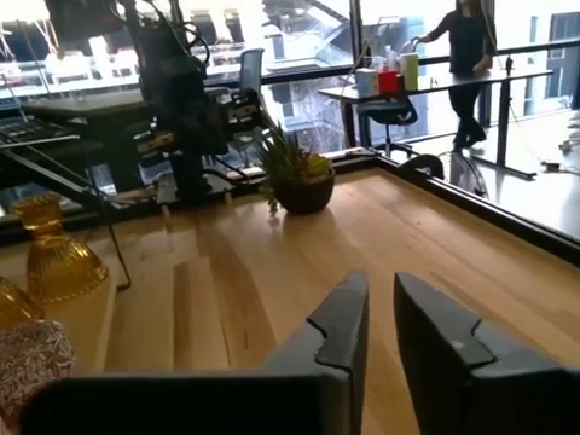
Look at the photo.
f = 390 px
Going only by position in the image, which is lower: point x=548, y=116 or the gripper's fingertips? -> the gripper's fingertips
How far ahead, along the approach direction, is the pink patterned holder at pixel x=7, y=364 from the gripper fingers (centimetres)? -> 8.6
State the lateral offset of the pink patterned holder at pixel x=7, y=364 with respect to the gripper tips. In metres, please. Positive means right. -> -0.212
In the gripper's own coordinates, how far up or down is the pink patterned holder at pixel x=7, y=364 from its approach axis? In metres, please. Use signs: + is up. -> -0.105
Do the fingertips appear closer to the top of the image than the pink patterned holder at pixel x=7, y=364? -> yes
